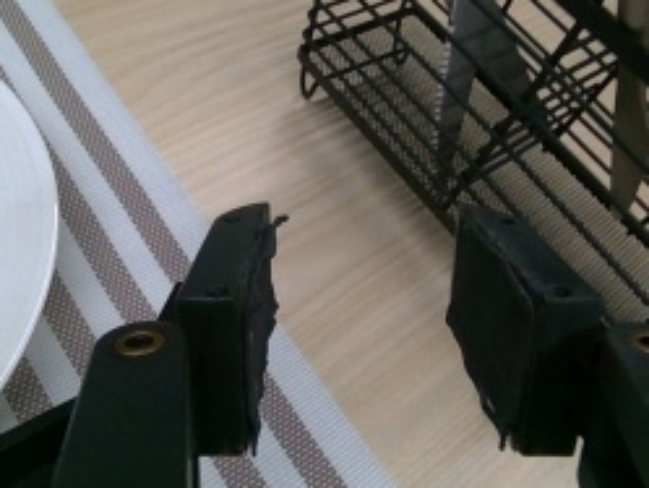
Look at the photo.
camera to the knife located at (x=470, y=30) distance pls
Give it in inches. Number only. 8.4
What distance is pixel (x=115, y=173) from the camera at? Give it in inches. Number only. 9.4
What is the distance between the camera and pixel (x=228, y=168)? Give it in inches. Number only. 10.0
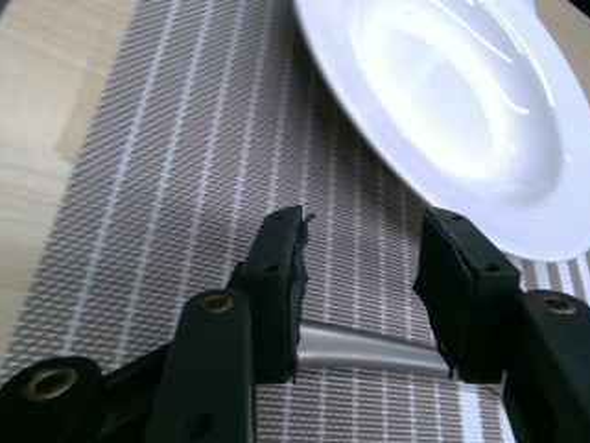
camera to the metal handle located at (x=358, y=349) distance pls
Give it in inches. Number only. 5.5
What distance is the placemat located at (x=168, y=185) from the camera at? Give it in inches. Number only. 5.4
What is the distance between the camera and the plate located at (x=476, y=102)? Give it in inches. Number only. 9.3
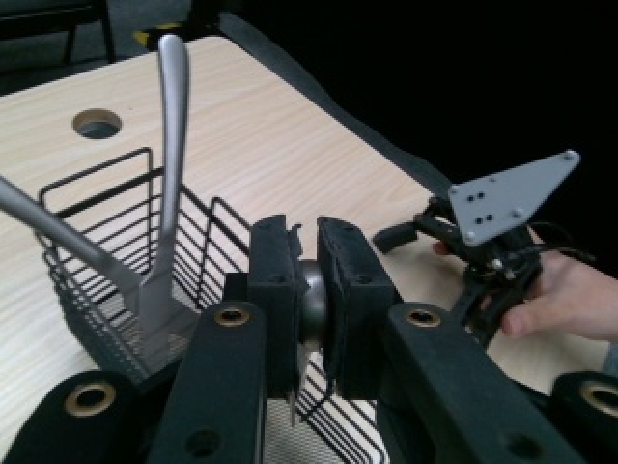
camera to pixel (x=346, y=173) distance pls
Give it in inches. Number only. 18.9
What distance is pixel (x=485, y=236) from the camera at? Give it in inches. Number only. 11.6
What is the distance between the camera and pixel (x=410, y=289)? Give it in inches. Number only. 15.9
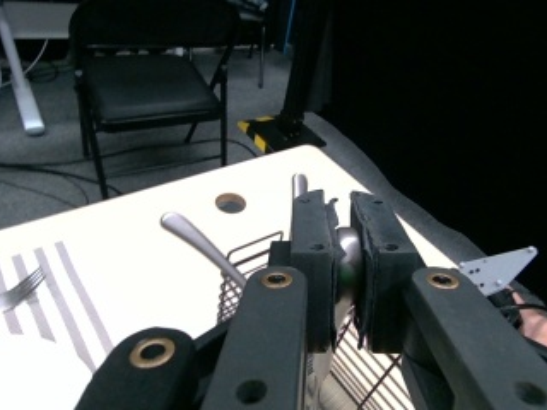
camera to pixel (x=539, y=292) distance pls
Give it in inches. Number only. 46.9
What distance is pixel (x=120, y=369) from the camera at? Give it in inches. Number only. 2.1
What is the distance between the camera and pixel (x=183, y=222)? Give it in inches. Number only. 12.6
